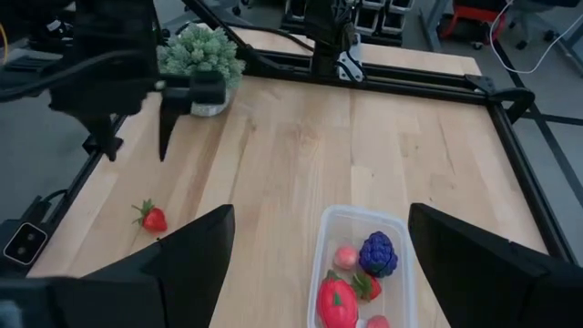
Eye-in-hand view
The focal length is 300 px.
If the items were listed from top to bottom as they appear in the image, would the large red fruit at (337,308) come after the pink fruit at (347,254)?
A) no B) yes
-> B
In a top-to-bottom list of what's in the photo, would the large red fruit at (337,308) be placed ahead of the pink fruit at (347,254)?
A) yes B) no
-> B
